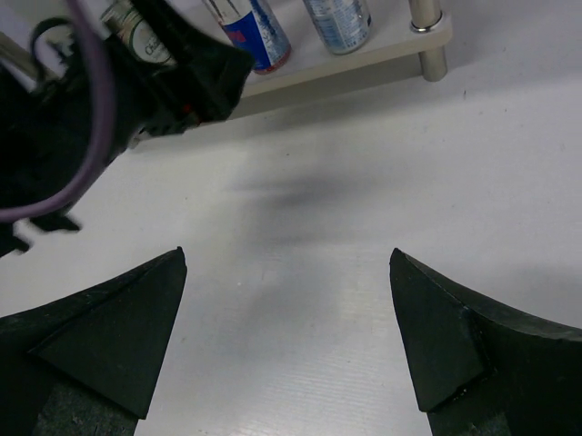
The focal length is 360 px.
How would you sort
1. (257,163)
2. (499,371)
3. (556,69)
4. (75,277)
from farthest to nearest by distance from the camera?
1. (75,277)
2. (257,163)
3. (556,69)
4. (499,371)

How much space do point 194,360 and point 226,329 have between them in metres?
0.046

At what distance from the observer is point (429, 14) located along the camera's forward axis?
30.8 cm

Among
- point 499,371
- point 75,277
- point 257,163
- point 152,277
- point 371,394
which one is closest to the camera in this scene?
point 499,371

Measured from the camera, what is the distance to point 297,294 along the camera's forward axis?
338 mm

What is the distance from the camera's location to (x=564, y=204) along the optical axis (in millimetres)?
273

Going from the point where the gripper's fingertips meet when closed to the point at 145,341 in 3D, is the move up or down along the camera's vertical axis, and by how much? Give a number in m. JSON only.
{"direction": "down", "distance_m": 0.022}

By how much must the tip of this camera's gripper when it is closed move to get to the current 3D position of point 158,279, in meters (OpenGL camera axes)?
(-0.043, -0.003, 0.026)

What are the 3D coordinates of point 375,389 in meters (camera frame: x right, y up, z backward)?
(0.060, -0.135, -0.276)

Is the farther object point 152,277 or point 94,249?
point 94,249

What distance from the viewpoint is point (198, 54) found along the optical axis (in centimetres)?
25.8

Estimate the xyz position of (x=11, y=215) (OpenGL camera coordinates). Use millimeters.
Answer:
(-166, 0, -205)

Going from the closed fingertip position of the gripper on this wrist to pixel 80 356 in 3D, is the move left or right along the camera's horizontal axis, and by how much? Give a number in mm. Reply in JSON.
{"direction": "left", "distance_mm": 45}

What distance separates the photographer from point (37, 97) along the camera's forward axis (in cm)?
20.8

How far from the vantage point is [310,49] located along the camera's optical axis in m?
0.379

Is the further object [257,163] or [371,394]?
[257,163]

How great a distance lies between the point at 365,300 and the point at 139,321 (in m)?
0.230

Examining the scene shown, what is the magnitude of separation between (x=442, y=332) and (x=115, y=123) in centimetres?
24.2

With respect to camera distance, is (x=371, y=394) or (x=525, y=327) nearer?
(x=525, y=327)

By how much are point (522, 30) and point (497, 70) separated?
0.171 feet

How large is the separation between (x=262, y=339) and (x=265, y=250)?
0.294 ft

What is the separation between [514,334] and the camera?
6.4cm

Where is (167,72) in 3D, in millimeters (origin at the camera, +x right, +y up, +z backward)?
(-95, 104, -257)

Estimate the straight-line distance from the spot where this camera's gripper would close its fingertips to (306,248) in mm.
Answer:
208

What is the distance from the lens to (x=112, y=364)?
94 mm

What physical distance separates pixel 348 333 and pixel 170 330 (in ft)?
0.654

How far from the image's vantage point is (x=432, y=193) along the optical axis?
0.323m
